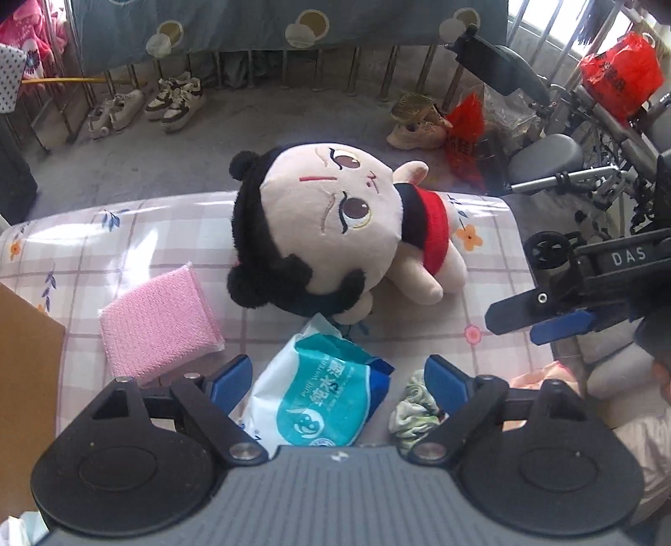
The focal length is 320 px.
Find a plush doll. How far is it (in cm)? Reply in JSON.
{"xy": [335, 226], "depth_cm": 22.1}
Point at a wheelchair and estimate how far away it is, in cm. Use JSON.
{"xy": [567, 168], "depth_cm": 55.3}
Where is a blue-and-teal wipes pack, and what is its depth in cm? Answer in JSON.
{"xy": [322, 400], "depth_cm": 21.3}
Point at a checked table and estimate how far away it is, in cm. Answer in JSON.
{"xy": [126, 234], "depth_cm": 30.6}
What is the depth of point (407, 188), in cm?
26.6
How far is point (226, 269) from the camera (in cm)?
29.8
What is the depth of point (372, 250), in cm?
22.8
